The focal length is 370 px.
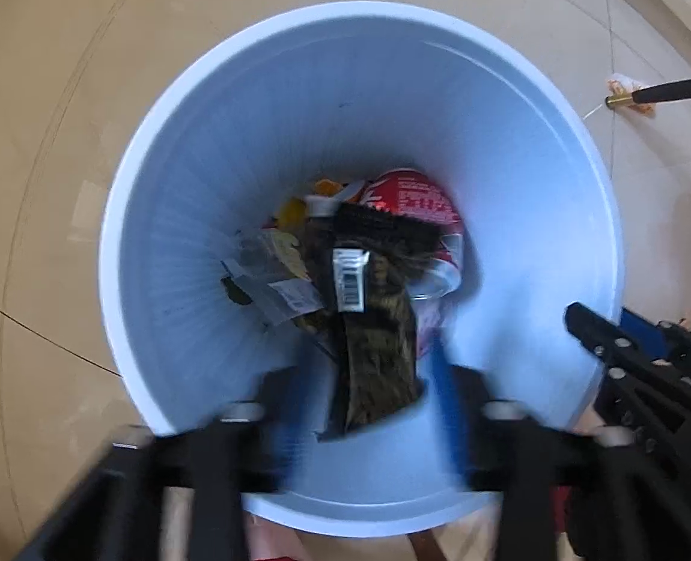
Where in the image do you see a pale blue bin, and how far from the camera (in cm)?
(487,100), 15.5 cm

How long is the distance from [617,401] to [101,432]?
0.475 meters

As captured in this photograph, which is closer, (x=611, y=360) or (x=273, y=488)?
(x=273, y=488)

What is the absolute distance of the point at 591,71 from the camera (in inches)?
16.99

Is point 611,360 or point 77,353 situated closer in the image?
point 611,360

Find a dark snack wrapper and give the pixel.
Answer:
[376, 328]

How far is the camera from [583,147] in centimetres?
13.4

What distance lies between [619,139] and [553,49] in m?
0.183

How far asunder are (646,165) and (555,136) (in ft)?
1.767

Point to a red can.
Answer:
[415,202]

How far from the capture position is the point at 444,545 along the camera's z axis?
1.403ft

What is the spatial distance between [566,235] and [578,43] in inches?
20.97

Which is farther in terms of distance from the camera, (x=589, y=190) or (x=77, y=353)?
(x=77, y=353)

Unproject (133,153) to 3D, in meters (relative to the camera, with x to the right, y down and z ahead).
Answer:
(-0.081, -0.046, 0.117)

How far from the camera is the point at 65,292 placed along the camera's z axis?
332 mm

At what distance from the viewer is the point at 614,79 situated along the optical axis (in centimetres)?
43.7

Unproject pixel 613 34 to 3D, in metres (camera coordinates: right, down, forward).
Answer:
(0.508, -0.458, 0.443)

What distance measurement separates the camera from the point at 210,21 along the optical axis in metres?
0.339

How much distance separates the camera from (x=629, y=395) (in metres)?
0.085

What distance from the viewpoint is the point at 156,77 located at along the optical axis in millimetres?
335
